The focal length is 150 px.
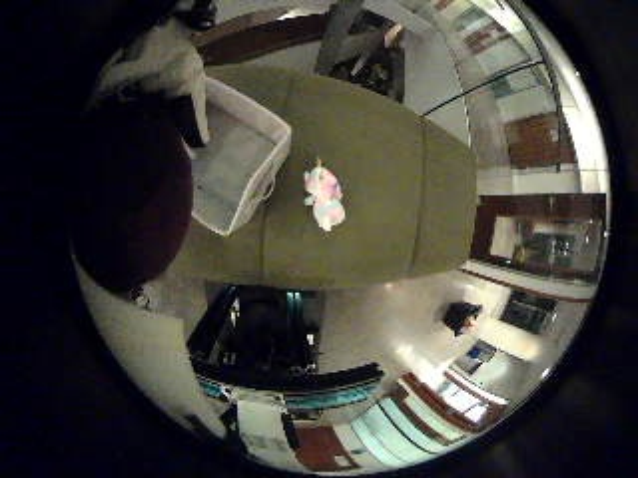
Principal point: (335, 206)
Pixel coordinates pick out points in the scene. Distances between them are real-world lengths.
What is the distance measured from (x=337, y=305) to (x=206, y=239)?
98.9cm

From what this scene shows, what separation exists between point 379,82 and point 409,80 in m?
0.89

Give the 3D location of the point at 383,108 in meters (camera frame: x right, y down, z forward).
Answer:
(0.174, -0.372, 0.509)

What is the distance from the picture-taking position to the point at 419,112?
242.9cm

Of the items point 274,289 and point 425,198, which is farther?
point 425,198

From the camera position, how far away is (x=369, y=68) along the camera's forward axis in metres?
3.29

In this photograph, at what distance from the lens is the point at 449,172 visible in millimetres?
633

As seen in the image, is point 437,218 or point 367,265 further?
point 437,218

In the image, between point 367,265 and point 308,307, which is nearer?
point 367,265

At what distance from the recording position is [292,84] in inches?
15.81

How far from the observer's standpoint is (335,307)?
974 millimetres

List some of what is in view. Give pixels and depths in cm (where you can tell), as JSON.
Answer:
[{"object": "pale floor", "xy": [369, 319], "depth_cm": 106.3}, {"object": "green table", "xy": [389, 170], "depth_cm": 51.2}, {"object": "dark maroon mass", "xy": [124, 190]}, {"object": "white open container", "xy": [240, 156], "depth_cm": 35.4}]

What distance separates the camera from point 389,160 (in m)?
0.51

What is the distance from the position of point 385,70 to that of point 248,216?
538.8 cm

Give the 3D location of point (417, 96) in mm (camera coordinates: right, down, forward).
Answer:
(1666, -2279, 2497)

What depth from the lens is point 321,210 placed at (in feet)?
1.17

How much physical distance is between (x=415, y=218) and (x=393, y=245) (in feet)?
0.48

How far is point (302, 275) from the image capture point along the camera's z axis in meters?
0.43
